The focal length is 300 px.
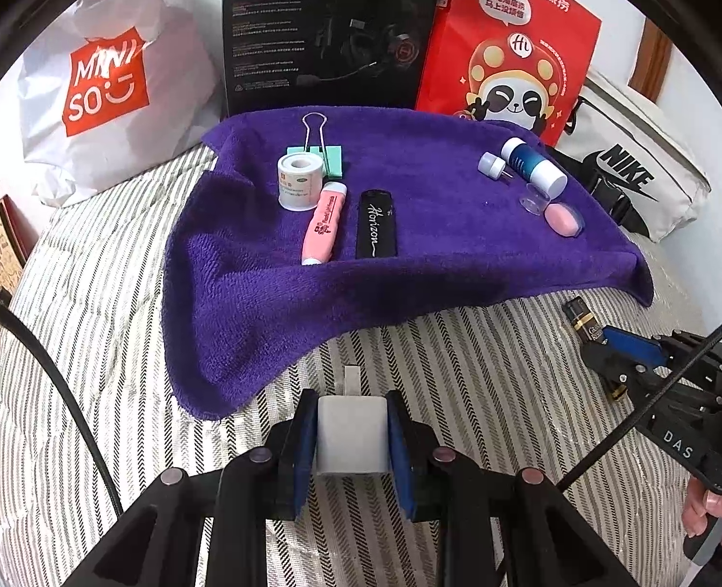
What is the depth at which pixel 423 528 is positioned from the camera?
9.1 cm

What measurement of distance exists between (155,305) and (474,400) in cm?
17.9

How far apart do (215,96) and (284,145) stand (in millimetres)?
116

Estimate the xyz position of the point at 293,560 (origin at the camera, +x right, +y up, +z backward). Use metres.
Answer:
(-0.026, -0.103, -0.078)

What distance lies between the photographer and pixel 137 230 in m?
0.173

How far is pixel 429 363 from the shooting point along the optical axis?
139mm

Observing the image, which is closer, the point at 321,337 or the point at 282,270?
the point at 282,270

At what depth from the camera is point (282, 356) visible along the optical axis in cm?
12.6

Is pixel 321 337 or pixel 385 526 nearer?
pixel 385 526

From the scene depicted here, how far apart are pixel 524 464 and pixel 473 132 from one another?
1.025 feet

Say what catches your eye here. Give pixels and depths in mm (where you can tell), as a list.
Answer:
- purple towel (428, 274): 127 mm
- black box (327, 45)
- red bag (508, 60)
- white plug (352, 432): 94 mm
- striped bedcover (114, 327): 128 mm
- white shopping bag (114, 95)

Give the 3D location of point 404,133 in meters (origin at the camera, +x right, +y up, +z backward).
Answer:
(0.044, 0.161, -0.264)

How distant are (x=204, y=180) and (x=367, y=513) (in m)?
0.162

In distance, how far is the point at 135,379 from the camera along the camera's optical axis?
11.3cm

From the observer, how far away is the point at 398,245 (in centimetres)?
17.8

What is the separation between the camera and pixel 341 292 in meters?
0.120

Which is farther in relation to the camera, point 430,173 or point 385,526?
point 430,173

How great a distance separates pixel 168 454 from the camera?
3.76 inches
